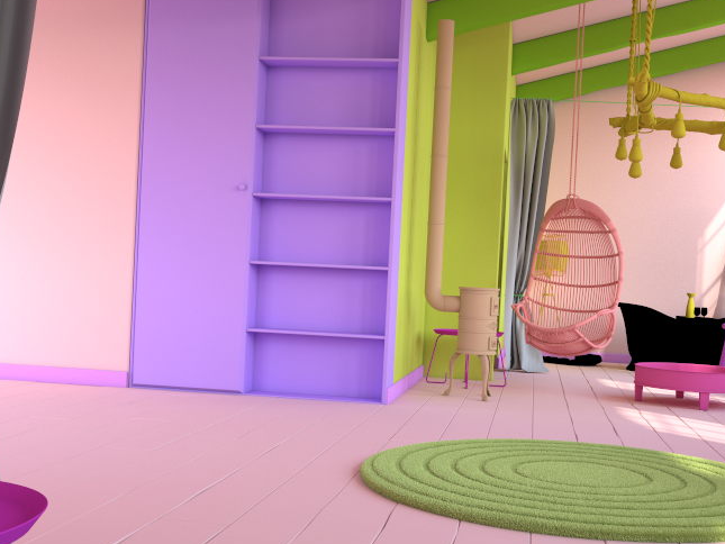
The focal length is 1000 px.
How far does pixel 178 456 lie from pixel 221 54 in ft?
11.1

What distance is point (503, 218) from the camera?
400 inches

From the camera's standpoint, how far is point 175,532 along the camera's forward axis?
10.5ft

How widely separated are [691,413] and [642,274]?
15.9 feet

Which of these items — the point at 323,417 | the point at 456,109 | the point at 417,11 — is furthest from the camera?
the point at 456,109

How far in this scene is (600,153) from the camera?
11856mm

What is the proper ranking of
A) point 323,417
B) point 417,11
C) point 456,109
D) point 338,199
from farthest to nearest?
point 456,109 > point 417,11 > point 338,199 > point 323,417

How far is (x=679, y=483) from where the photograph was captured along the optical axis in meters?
4.16

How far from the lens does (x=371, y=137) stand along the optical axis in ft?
23.1

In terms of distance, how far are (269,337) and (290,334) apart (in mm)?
159

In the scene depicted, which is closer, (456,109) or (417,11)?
(417,11)

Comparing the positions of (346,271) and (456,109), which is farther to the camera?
(456,109)

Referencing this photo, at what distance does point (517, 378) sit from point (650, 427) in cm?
299

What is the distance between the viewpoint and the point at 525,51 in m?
9.85

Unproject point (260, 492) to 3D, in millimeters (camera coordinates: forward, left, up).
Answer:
(3849, 396, -856)

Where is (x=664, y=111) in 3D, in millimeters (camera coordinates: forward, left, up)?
(11739, -3569, 1889)

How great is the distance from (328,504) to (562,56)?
7.09 metres

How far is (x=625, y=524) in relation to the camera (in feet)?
11.1

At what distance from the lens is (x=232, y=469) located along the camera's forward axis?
4.28 m

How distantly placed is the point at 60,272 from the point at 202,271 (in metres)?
1.07

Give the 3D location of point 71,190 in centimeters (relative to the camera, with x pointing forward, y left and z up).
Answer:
(716, 207, 58)

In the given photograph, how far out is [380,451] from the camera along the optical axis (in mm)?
4908

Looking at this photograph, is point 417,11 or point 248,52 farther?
point 417,11
